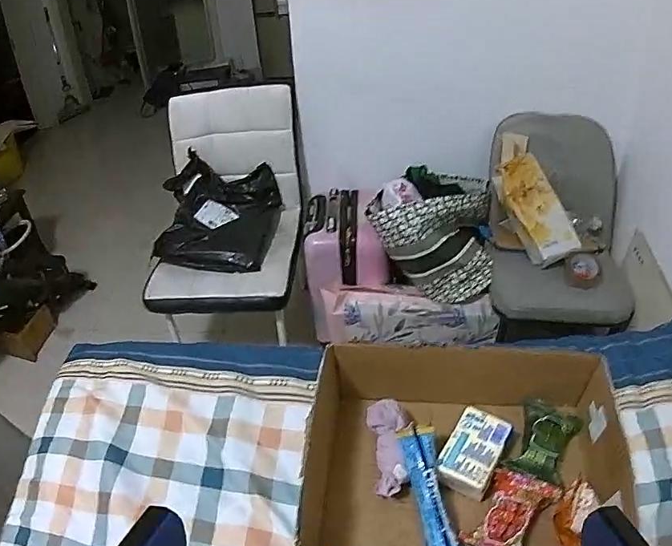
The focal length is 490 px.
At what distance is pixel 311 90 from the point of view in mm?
1316

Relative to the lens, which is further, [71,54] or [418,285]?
[71,54]

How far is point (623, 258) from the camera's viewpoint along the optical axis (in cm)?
124.6

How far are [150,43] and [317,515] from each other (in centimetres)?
409.0

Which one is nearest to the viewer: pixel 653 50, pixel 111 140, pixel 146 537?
pixel 146 537

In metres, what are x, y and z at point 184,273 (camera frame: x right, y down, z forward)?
(-0.417, -0.008, 1.324)

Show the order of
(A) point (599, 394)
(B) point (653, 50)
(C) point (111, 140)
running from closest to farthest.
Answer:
(A) point (599, 394)
(B) point (653, 50)
(C) point (111, 140)

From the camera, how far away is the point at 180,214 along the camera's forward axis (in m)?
1.398

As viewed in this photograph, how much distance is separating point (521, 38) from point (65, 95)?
12.300ft

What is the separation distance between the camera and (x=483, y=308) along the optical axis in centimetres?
124.6

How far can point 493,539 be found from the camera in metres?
0.441

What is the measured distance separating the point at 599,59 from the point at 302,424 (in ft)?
3.905

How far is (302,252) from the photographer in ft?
4.624

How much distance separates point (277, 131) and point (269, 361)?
0.860 meters

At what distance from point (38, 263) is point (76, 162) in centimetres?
145.8

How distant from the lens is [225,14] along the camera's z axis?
317.7 cm

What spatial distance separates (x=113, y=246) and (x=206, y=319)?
0.801 meters

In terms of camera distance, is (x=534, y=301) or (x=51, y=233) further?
(x=51, y=233)

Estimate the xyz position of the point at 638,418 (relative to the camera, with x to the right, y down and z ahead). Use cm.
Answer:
(39.4, 17.7, 53.7)

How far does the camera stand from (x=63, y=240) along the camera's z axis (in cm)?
227.9

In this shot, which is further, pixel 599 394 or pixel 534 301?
pixel 534 301

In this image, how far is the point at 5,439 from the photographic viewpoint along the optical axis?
0.813 meters

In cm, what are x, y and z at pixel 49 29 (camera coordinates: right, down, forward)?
(-229.5, -205.5, 314.0)
